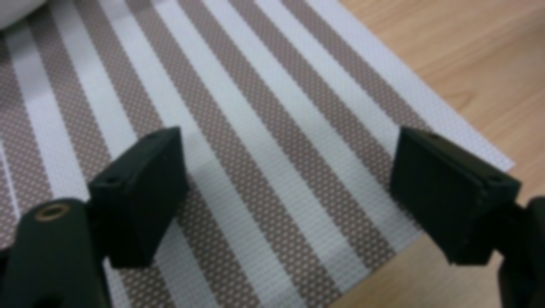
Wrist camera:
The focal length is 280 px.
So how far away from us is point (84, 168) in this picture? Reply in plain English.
Maybe 104 mm.

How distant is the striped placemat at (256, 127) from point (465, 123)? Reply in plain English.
Estimated: 86 mm.

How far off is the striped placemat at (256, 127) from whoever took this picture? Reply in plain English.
Close to 112 mm.

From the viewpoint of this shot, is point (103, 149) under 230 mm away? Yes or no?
Yes.

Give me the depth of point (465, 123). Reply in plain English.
Somewhere near 114 mm.

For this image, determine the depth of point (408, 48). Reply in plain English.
131 mm or so.

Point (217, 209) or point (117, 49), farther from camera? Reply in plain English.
Point (117, 49) lies farther out.

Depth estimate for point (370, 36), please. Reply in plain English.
It's 134 mm away.

